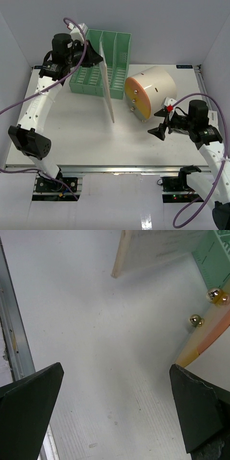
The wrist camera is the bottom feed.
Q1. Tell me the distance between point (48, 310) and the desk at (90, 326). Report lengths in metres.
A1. In the real scene, point (48, 310) and the desk at (90, 326) are separated by 0.100 m, point to point.

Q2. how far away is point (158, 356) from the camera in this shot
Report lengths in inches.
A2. In this image, the depth of point (158, 356) is roughly 14.4 in.

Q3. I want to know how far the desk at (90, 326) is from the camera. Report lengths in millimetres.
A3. In this image, the depth of the desk at (90, 326) is roughly 392 mm.

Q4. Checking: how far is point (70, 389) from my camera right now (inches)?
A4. Relative to the camera, point (70, 389) sits at a depth of 13.7 in.

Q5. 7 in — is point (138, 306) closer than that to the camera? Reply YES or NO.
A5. NO

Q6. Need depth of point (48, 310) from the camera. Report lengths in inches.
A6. From where the picture was taken, point (48, 310) is about 16.0 in away.

